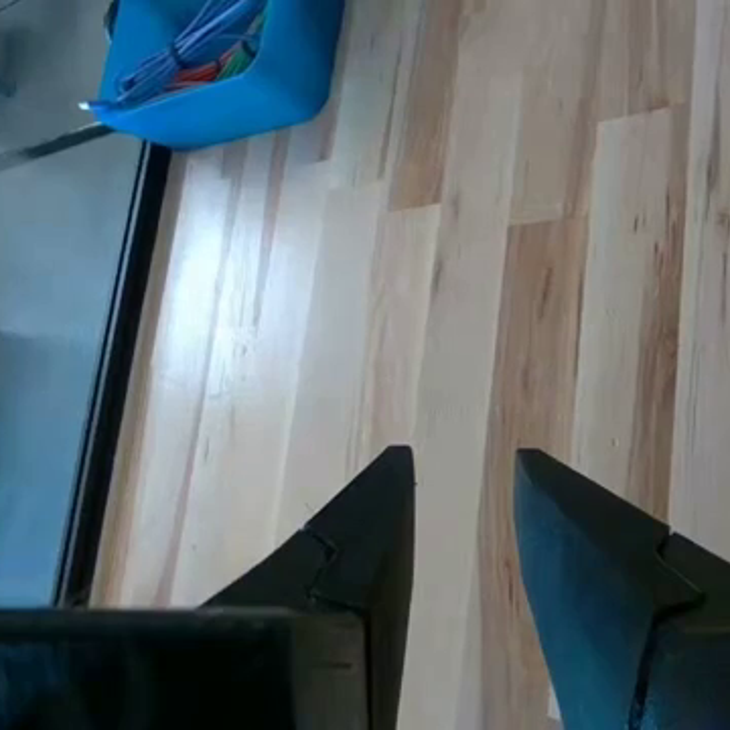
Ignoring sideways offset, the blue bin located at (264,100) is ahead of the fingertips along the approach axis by 368 millimeters.
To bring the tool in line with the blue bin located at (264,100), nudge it left.
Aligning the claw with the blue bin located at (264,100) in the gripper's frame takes 99 millimeters to the left and 76 millimeters up.
